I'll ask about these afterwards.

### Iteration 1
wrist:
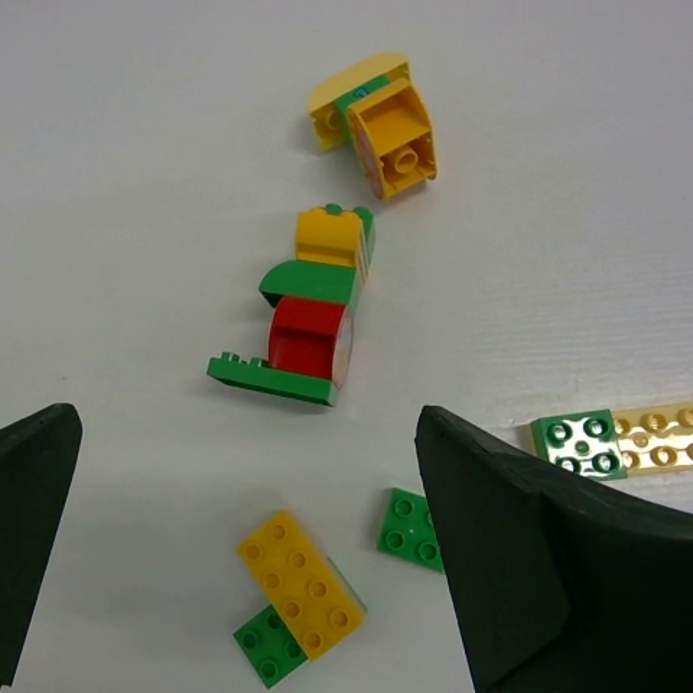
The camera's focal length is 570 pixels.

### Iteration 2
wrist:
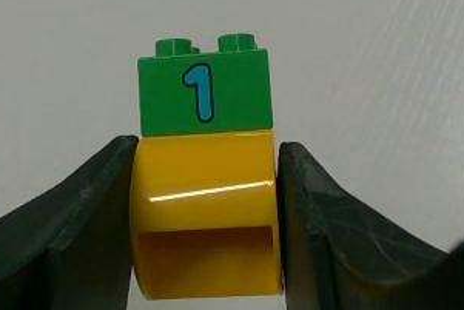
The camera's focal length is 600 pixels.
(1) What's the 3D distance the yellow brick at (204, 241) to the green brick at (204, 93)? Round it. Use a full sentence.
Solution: The vector from the yellow brick at (204, 241) to the green brick at (204, 93) has a length of 0.03m.
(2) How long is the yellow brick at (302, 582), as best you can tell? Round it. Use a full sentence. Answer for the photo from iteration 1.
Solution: The actual length of the yellow brick at (302, 582) is close to 0.06m.
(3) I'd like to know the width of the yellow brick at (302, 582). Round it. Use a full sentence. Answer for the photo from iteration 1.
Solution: To grasp the yellow brick at (302, 582), the gripper must open about 0.03m.
